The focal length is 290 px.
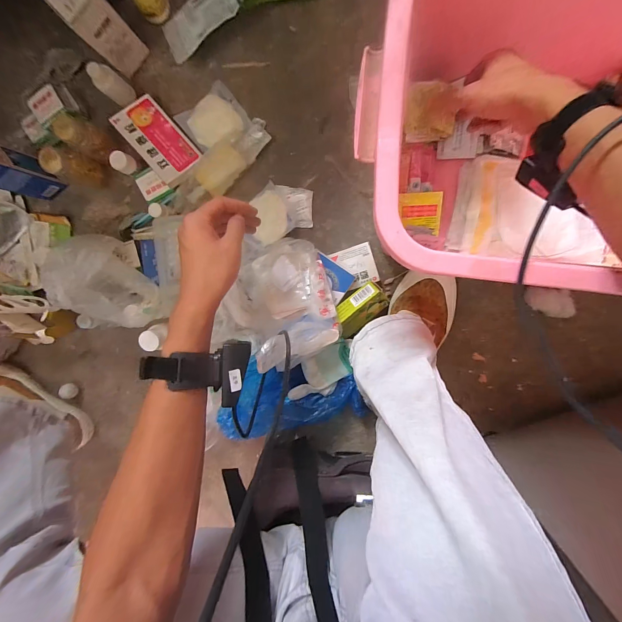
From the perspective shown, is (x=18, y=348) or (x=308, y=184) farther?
(x=18, y=348)

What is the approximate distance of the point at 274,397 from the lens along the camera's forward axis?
1.665ft

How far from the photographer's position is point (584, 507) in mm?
325

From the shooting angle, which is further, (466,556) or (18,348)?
(18,348)

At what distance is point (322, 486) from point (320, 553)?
8.2cm

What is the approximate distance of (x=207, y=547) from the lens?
1.216ft

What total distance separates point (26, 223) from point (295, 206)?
0.511 metres

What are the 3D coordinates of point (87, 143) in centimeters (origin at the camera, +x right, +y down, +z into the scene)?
(-37.0, -27.8, 48.1)

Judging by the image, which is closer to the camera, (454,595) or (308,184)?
(454,595)

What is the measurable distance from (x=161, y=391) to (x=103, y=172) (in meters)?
0.463

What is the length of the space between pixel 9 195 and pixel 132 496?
634 millimetres

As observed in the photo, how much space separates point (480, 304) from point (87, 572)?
58.8 centimetres

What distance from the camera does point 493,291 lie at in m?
0.499

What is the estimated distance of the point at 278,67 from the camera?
49.2cm

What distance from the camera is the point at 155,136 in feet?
1.625

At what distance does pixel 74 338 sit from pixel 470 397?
78.1 cm

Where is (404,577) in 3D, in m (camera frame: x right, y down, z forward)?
(0.059, 0.169, 0.184)

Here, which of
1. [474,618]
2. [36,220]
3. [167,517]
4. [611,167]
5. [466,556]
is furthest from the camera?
[36,220]

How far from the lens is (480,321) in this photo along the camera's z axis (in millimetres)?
515

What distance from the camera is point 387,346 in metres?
0.374

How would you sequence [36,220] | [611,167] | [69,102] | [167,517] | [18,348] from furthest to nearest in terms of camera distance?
[18,348] → [36,220] → [69,102] → [167,517] → [611,167]

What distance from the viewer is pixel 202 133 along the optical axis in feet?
1.642

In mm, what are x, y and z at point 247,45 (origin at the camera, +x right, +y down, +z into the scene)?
(-103, -434, 474)
